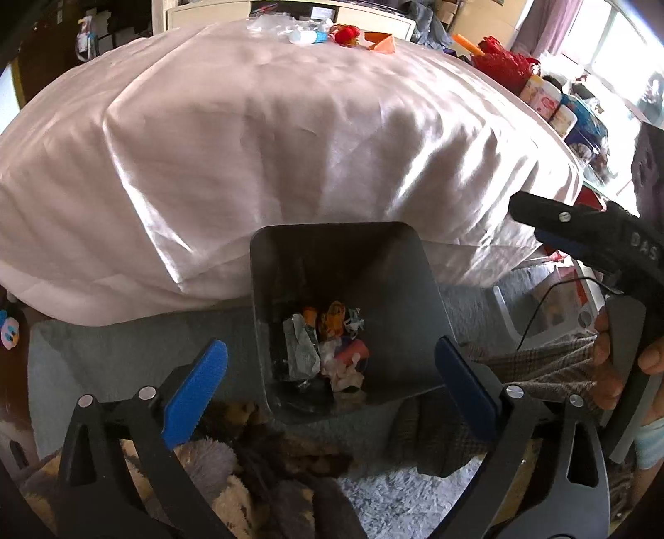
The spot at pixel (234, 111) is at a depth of 5 in.
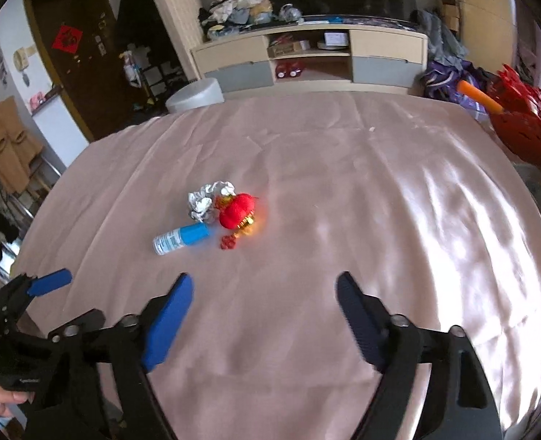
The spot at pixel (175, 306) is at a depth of 3 in.
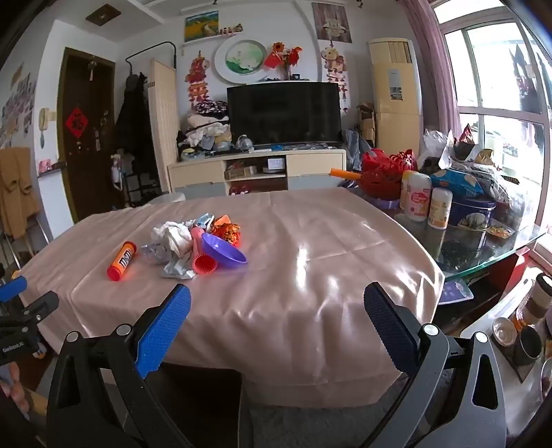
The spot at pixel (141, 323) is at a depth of 3 in.
